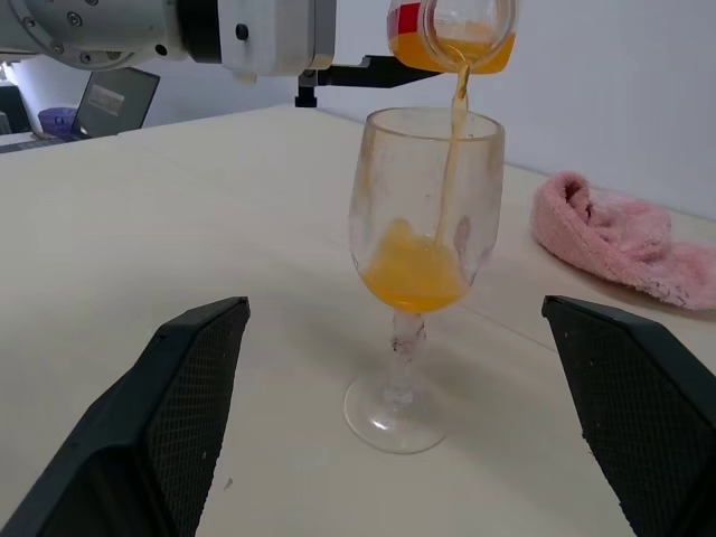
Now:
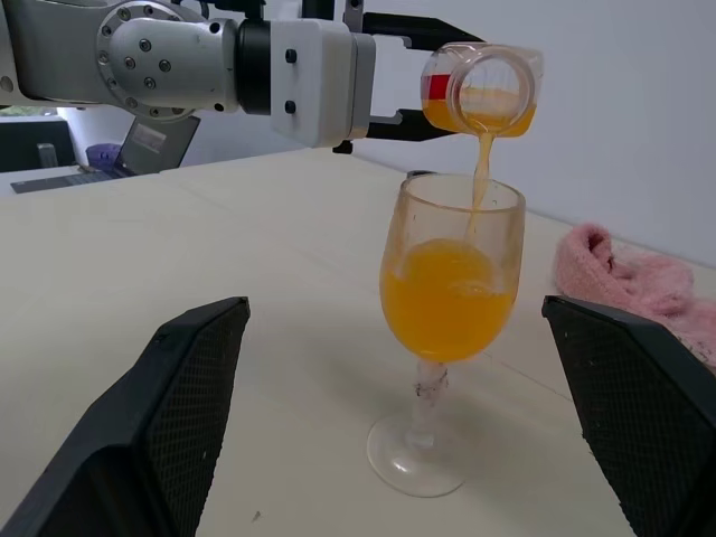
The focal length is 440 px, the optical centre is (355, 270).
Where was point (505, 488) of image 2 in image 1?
[486, 440]
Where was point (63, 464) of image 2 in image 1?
on the gripper
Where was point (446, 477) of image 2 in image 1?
[427, 432]
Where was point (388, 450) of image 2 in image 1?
[366, 408]
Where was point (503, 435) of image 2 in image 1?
[484, 388]
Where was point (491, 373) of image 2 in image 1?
[470, 326]
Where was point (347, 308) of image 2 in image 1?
[320, 266]
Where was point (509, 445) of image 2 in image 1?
[490, 397]
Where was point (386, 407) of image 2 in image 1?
[363, 366]
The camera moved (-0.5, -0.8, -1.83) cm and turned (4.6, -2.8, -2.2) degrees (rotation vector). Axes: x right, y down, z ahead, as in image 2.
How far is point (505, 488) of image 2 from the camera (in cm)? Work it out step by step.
Same point in image 1: (486, 440)
Lens distortion: small
Corrected for the turn = (486, 440) rotated by (-4.6, 2.8, 2.2) degrees = (507, 491)
Parallax in y = 491 - 488 = 3 px, too small to triangulate
Depth: about 25.8 cm
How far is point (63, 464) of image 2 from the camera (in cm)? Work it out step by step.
Same point in image 1: it moves with the camera, so can't triangulate
Depth: about 5.4 cm
